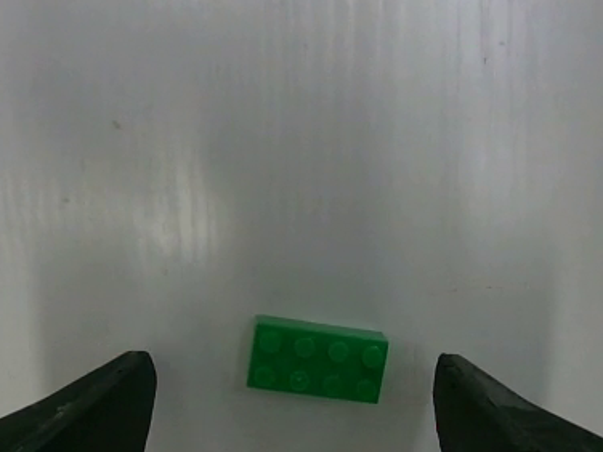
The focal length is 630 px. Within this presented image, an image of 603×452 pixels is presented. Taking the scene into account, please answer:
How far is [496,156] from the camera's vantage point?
152 millimetres

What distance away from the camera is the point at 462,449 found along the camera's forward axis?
11.6cm

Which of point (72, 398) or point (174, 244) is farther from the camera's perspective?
point (174, 244)

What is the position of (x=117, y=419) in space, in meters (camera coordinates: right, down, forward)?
(-0.037, 0.039, 0.123)

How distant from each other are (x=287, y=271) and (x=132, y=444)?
52 mm

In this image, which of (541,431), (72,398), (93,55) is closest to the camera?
(541,431)

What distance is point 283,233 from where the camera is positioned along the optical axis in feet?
0.49

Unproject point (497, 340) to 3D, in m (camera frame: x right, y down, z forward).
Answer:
(0.050, 0.029, 0.155)

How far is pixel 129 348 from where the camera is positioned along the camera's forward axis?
14.8cm

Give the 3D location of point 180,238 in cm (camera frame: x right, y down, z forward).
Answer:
(-2.8, 0.3, 14.8)

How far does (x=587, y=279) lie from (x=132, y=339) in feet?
0.37

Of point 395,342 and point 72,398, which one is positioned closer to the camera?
point 72,398

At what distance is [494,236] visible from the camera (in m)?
0.15

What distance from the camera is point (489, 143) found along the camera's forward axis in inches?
5.97

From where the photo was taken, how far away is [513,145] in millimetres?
152

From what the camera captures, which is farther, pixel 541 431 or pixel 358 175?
pixel 358 175

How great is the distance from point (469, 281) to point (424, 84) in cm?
4.8

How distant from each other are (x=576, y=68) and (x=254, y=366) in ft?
0.34

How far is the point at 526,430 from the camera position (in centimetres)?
9.0

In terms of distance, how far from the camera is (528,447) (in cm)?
8.3

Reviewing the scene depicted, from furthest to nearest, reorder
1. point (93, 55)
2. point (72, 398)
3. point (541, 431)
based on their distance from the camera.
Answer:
1. point (93, 55)
2. point (72, 398)
3. point (541, 431)

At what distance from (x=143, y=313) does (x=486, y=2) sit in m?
0.11
